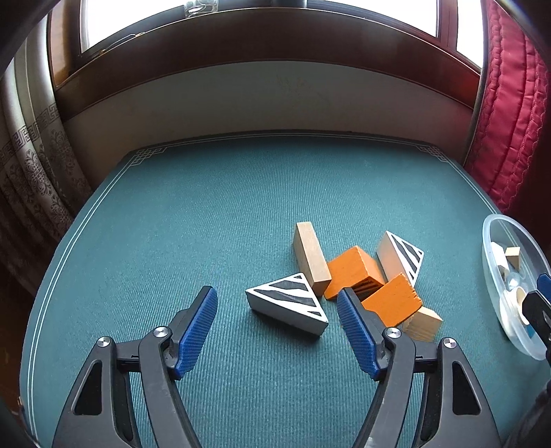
[request] Which object lies further away from the lens, pixel (175, 114) or pixel (413, 194)?
[reply] pixel (175, 114)
[request] For this image, determine the depth of pixel (100, 241). Measure in millimeters.
[reply] 206
[request] what is distance of pixel (369, 403) to the camera
Measure in millimeters.
[reply] 101
[request] Pixel (228, 73) is it farther from camera than pixel (336, 243)? Reply YES or NO.
[reply] YES
[request] Is the separation between pixel (142, 174) and the camera under 100 mm? Reply YES or NO.
[reply] NO
[request] Distance between pixel (100, 241) and pixel (228, 73) please
Measure in millimeters.
[reply] 351
[request] Please estimate how far pixel (413, 194) lies from pixel (142, 174). Measure in millimeters.
[reply] 440
